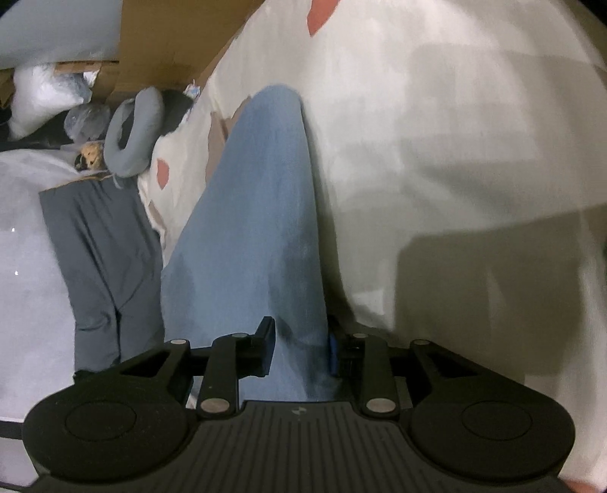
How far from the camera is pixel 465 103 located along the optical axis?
0.281ft

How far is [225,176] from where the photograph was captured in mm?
241

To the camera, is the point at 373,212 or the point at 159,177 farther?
the point at 159,177

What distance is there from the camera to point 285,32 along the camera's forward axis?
0.649 ft

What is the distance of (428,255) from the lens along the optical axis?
0.110m

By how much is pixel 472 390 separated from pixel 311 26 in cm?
24.2

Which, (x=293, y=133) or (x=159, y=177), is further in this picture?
(x=159, y=177)

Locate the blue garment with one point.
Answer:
[258, 212]

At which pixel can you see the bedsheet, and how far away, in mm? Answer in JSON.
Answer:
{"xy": [436, 133], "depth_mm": 99}

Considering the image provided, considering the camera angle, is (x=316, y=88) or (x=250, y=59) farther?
(x=250, y=59)

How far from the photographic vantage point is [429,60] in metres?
0.095

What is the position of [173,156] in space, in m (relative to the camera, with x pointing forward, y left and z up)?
(0.549, 0.291, 0.225)

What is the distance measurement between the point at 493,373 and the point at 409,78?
124mm

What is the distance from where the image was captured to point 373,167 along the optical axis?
0.428 ft

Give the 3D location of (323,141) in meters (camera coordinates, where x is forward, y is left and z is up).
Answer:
(0.161, -0.011, 0.071)

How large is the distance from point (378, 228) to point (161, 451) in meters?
0.122

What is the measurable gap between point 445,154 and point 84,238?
3.144ft

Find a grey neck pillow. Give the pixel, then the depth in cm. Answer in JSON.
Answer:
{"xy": [133, 129], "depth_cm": 57.4}

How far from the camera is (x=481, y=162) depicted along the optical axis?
86 millimetres

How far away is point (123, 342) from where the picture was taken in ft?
2.637
